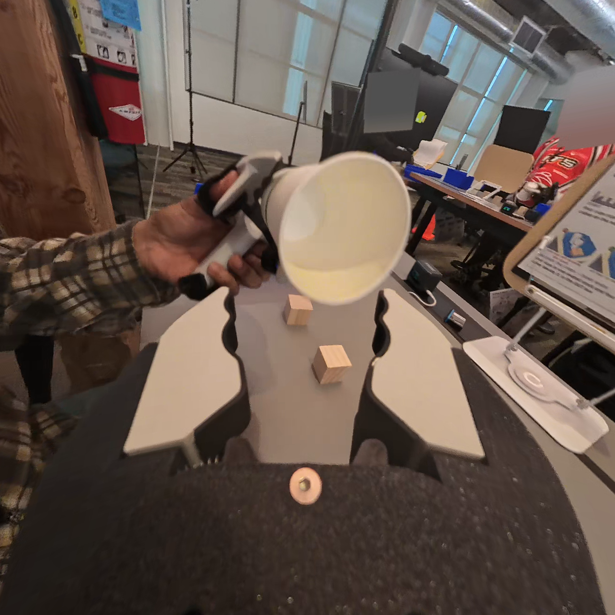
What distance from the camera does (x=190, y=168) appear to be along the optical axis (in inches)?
135.07

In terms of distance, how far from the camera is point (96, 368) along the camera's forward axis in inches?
33.27

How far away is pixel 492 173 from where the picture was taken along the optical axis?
183.4 centimetres

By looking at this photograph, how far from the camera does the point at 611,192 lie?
380 millimetres

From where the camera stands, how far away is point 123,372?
7.7 centimetres

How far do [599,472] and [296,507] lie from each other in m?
0.581

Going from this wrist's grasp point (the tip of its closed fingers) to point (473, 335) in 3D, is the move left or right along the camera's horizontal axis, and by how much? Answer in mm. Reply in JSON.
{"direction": "right", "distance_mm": 374}

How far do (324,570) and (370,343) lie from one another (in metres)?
0.448

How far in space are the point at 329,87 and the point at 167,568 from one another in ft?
19.728

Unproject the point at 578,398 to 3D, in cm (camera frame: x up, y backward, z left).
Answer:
(-17.5, -49.6, -52.2)

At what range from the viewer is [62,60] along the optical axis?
0.456m

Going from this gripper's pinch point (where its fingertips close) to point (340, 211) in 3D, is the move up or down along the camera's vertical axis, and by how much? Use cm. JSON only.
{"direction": "up", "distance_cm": 5.8}

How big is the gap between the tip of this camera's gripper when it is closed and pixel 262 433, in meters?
0.226

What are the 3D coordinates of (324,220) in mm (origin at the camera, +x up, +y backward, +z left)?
(65, -191, -13)

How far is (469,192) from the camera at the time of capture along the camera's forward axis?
1928mm

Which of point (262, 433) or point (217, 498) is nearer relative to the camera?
point (217, 498)

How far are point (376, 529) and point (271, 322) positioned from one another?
411 mm

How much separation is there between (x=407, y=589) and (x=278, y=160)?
20.9cm

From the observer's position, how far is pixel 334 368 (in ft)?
1.168

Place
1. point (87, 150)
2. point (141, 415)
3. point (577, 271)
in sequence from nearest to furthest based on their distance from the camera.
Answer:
point (141, 415), point (577, 271), point (87, 150)

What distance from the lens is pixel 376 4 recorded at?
13.181 ft

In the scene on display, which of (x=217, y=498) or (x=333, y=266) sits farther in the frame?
(x=333, y=266)

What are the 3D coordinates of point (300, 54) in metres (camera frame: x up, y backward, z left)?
(4.016, -4.097, 0.109)

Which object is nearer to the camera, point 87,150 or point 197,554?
point 197,554

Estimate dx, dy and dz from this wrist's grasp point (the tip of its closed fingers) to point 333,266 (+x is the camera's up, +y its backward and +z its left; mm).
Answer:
(22, -53, -20)

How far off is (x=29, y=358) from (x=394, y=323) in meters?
0.623

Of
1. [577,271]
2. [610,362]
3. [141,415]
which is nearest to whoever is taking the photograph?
[141,415]
